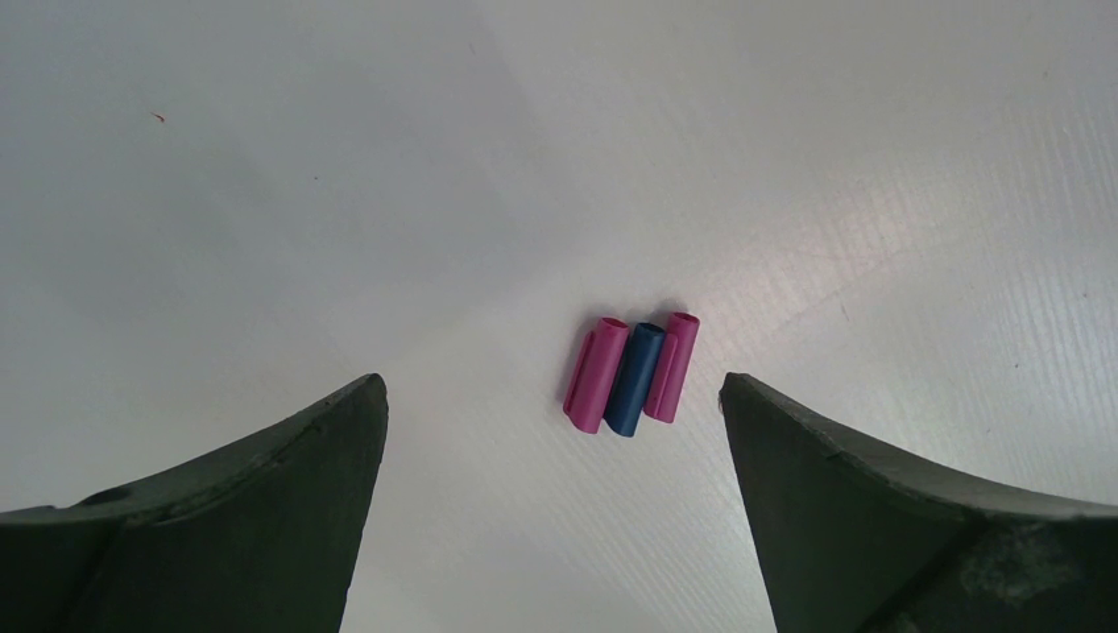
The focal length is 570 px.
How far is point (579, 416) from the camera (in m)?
0.205
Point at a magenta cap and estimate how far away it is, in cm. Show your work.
Position in the image: (603, 343)
Opposite edges: (577, 428), (611, 318)
Apparent span = √((611 − 577)² + (428 − 318)²) = 115 px
Physical span ≈ 4.2 cm
Distance from the camera = focal length × physical span ÷ apparent span = 570 × 4.2 ÷ 115 = 20.8 cm
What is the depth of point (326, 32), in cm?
16.0
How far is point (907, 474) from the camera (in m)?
0.082
